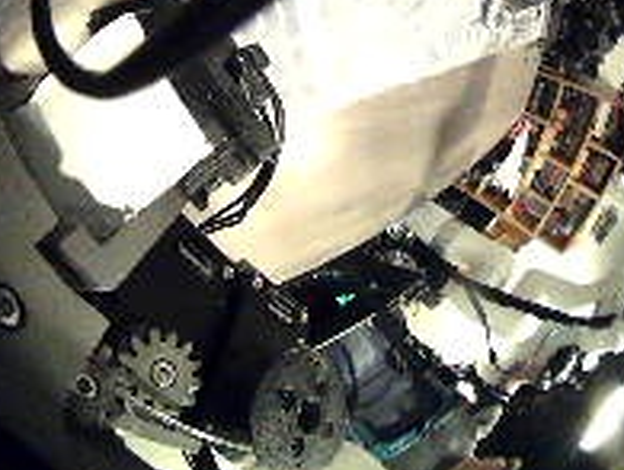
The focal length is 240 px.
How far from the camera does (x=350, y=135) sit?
23.6 cm

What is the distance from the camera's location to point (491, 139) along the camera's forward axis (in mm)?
518

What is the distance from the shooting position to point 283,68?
12.9 centimetres

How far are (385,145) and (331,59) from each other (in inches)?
6.34

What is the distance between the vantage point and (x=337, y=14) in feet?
0.387

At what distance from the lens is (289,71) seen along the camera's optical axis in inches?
5.22

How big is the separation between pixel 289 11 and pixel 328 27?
32mm

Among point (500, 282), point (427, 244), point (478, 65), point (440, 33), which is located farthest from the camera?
point (427, 244)

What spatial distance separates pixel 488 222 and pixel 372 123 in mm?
2763

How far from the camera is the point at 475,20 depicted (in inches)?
7.40

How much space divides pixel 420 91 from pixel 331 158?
145mm

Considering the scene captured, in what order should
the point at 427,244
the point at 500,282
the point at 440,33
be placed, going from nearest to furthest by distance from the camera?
the point at 440,33, the point at 500,282, the point at 427,244

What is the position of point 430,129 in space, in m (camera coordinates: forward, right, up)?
(0.313, 0.178, 0.140)

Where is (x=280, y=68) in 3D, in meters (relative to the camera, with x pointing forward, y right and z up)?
(0.128, -0.022, 0.103)

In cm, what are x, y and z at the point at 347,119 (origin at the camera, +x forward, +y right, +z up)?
(21.8, 3.6, 10.9)

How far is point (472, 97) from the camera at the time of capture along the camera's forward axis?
1.068ft

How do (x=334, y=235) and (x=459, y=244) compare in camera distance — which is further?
(x=459, y=244)

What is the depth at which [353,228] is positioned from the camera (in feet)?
1.251

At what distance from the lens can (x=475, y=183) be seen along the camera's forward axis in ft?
8.154

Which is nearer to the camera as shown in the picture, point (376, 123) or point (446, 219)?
point (376, 123)

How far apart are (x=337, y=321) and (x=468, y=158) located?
48.3cm

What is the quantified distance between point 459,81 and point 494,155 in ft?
5.296
